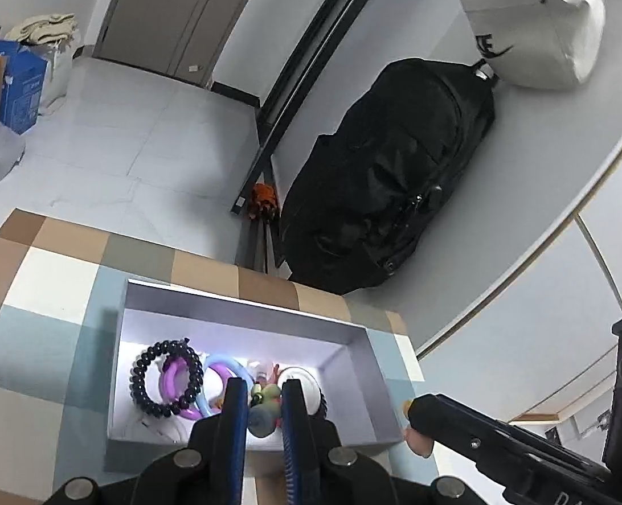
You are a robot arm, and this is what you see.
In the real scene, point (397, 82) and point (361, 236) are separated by 26.2 cm, point to point.
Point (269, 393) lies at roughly 11.8 cm from the camera.
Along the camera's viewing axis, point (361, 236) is 54.2 cm out.
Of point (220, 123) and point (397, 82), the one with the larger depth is point (220, 123).
